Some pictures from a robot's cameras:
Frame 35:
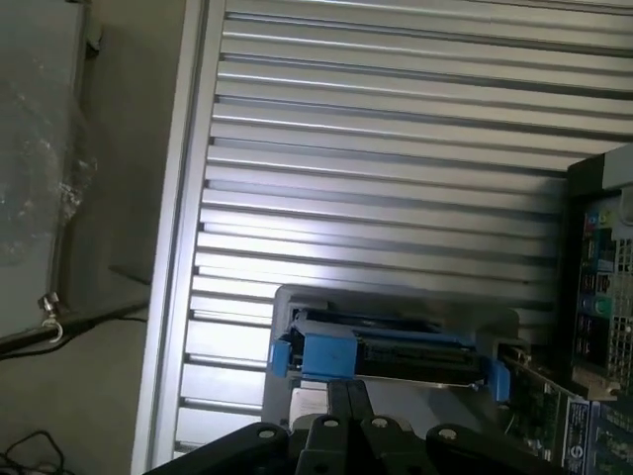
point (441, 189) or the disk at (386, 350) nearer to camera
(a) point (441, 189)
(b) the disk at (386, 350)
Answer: (b) the disk at (386, 350)
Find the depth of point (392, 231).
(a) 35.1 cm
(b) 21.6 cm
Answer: (a) 35.1 cm
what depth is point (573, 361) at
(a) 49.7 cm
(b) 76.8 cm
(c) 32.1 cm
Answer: (c) 32.1 cm
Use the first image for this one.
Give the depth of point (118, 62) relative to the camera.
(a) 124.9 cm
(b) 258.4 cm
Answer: (a) 124.9 cm
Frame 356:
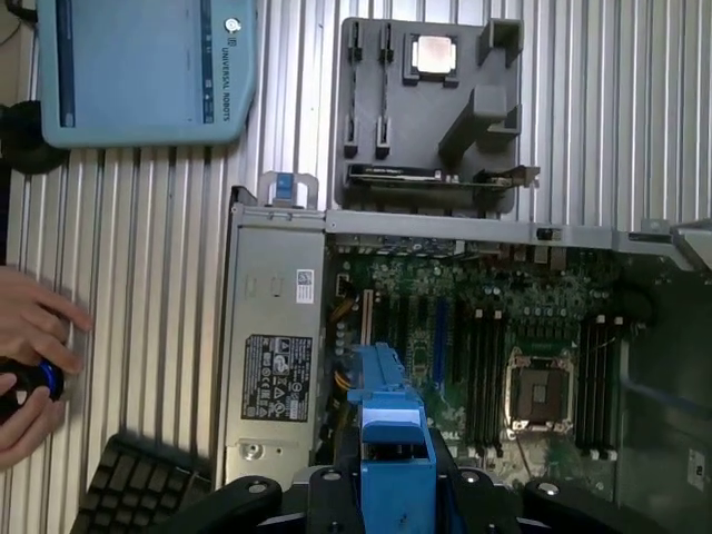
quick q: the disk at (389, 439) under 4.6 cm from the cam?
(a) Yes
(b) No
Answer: (b) No
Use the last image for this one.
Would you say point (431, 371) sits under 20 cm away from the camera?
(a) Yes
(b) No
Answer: (b) No
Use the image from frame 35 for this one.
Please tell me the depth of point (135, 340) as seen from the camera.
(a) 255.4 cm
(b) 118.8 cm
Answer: (b) 118.8 cm
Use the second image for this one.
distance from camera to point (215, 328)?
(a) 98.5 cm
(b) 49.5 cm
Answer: (b) 49.5 cm
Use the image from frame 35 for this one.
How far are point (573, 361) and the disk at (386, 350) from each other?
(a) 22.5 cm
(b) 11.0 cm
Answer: (a) 22.5 cm
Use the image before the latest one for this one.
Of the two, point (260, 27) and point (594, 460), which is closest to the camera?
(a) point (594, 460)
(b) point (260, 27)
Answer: (a) point (594, 460)
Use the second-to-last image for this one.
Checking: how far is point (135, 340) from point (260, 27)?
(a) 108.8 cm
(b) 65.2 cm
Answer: (a) 108.8 cm
